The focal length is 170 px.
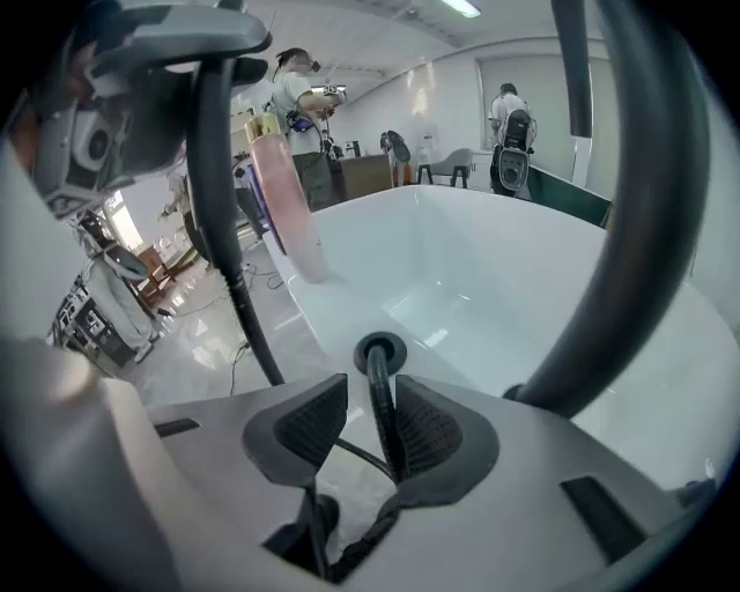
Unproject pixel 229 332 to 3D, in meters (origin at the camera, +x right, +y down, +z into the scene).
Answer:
(-0.992, 0.301, 1.015)

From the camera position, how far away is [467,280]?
2.274 ft

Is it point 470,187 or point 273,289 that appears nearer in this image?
point 273,289

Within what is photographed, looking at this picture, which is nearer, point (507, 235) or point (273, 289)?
point (507, 235)

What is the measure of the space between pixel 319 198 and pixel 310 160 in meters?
0.276

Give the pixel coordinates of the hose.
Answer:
[382,399]

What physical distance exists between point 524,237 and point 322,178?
1.240m

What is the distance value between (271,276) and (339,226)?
1179 millimetres

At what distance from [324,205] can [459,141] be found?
10.077 ft

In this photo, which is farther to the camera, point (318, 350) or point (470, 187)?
point (470, 187)

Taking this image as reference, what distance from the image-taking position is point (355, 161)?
1133 mm

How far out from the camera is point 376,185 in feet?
4.333

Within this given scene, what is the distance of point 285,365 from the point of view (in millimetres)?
805

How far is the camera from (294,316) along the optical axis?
107.3 centimetres

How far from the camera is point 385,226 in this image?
0.721 meters

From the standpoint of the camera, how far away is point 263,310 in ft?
3.779

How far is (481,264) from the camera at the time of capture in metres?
0.617

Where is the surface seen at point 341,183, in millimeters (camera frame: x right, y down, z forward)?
(-223, -805, 1200)
